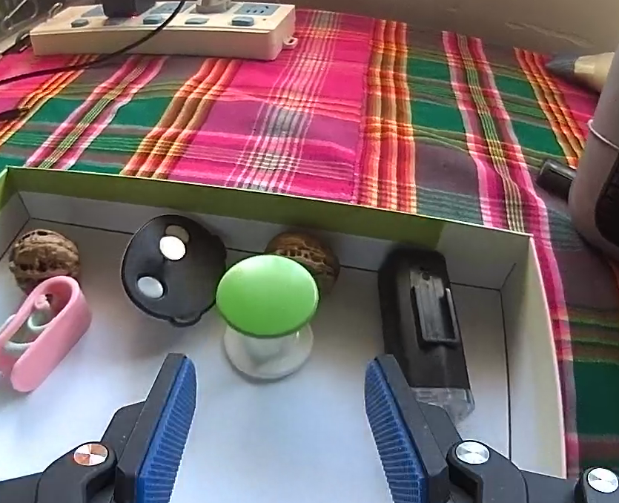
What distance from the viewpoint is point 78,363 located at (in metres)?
0.158

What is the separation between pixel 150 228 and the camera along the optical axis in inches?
6.79

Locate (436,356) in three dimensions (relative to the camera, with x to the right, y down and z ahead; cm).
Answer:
(4.2, 3.4, 14.4)

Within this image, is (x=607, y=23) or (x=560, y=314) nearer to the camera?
(x=560, y=314)

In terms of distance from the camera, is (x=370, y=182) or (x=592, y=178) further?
(x=370, y=182)

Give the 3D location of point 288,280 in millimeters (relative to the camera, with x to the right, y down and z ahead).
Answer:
(-7, 9, 151)

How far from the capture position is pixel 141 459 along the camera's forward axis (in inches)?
2.94

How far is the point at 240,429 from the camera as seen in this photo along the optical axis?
14.6 centimetres

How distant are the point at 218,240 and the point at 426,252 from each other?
0.085 m

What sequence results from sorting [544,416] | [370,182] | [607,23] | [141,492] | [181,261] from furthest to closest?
[607,23] → [370,182] → [181,261] → [544,416] → [141,492]

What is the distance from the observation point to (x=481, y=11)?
0.438 m

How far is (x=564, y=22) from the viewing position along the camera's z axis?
0.413 meters

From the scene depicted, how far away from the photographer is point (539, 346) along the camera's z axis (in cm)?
14.1

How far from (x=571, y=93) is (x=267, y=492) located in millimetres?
393

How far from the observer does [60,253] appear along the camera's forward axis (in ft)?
0.542

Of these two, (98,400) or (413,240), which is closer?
(98,400)

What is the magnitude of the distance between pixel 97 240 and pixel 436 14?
1.452 feet

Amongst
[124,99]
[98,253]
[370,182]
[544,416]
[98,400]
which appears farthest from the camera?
[124,99]

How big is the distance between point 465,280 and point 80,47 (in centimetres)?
37.8

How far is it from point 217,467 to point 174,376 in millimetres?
53

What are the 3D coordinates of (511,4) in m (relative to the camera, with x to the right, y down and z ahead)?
(0.231, -0.273, 0.421)

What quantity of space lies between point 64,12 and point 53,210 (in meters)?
0.320

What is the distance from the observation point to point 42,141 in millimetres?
259
